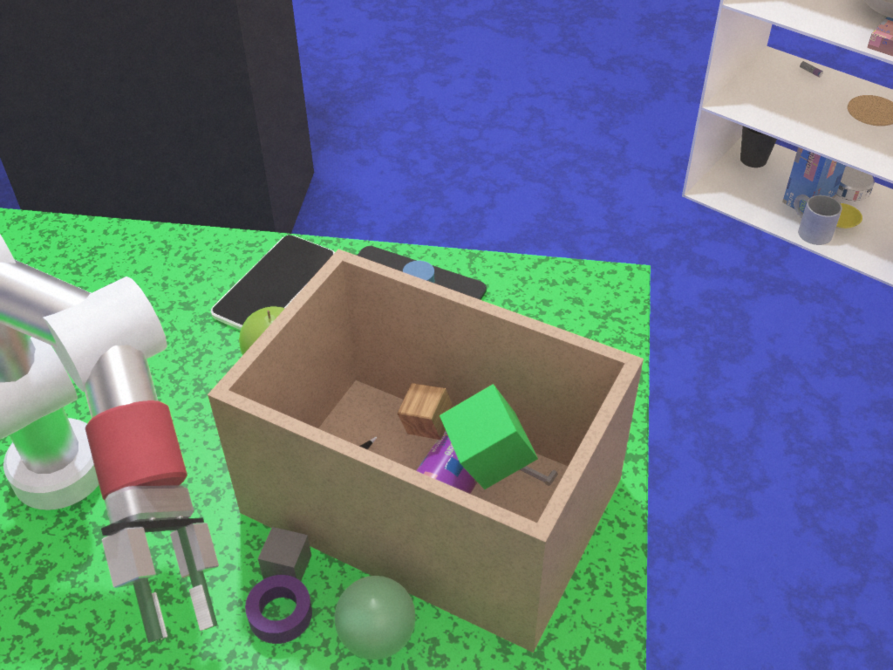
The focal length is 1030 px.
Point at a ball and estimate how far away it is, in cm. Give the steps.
Position in the image: (375, 618)
Opposite edges: (374, 576), (374, 659)
Apparent size = 659 − 576 = 83 px
Real size ≈ 6.5 cm
Distance = focal length × real size ÷ apparent size = 1030 × 6.5 ÷ 83 = 80.7 cm
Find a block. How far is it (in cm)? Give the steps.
Position in the image: (425, 411)
Opposite edges: (420, 435), (429, 385)
Apparent size = √((429 − 420)² + (435 − 385)²) = 51 px
Real size ≈ 4.7 cm
Distance = focal length × real size ÷ apparent size = 1030 × 4.7 ÷ 51 = 94.9 cm
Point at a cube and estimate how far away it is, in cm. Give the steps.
Position in the image: (487, 437)
Opposite edges: (465, 399), (509, 475)
Apparent size = √((509 − 465)² + (475 − 399)²) = 88 px
Real size ≈ 7.6 cm
Distance = focal length × real size ÷ apparent size = 1030 × 7.6 ÷ 88 = 89.0 cm
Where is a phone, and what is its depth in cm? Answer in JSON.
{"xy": [272, 280], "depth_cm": 116.4}
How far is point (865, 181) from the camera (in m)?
2.21
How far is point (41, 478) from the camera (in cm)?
94.5
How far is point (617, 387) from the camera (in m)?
0.84
